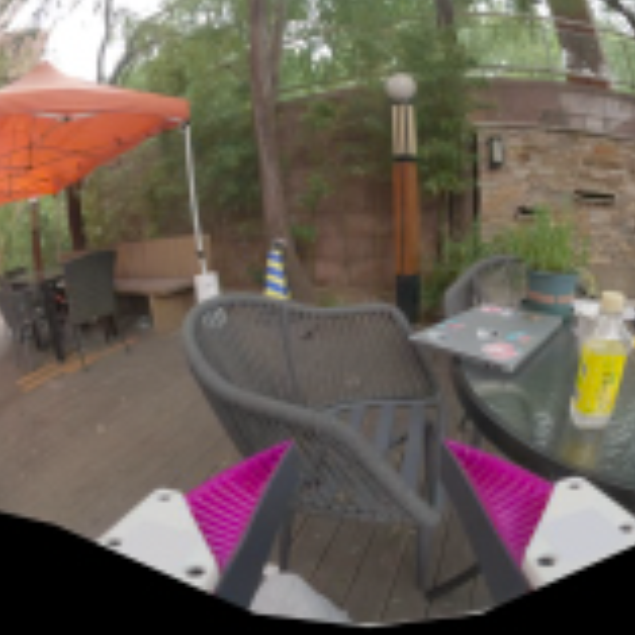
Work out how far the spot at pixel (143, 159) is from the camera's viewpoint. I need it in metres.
3.57 meters
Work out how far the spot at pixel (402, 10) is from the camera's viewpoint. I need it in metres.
2.30 meters
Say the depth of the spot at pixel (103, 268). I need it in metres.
2.30 meters
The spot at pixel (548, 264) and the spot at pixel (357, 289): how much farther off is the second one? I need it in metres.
2.83 meters
